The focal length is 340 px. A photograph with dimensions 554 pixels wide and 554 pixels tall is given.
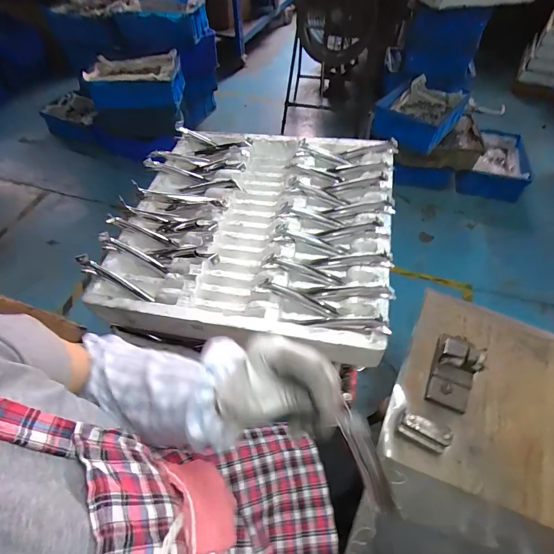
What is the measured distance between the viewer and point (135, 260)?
0.673m

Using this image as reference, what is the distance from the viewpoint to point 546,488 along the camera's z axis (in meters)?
0.501

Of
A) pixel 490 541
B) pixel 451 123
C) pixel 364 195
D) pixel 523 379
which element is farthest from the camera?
pixel 451 123

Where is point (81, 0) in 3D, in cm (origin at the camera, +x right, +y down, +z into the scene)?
(-119.5, -168.5, 205.9)

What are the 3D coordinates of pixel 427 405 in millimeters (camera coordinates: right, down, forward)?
(254, 216, 570)

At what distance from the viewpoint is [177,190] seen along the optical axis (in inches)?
31.70

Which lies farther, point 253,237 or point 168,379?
point 253,237

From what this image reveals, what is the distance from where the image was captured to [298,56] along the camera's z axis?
2.281 m

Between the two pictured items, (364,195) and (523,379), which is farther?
(364,195)

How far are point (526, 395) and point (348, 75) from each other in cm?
254.7

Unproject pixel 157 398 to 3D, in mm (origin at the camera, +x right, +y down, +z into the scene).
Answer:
(-124, 125, 348)

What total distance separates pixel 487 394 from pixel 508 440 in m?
0.070

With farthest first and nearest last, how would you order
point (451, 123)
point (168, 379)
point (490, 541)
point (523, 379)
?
point (451, 123), point (523, 379), point (490, 541), point (168, 379)

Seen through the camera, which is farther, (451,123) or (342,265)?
(451,123)

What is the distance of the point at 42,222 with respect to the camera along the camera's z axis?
1740 millimetres

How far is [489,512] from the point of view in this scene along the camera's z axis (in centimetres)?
48.2

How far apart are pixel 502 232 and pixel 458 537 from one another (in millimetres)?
1653

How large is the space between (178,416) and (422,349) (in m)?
0.466

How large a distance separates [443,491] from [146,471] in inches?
17.61

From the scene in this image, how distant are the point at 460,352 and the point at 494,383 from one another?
0.092 m

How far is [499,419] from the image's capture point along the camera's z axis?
549mm

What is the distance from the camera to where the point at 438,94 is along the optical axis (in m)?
1.829

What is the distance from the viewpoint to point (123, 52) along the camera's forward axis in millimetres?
2045
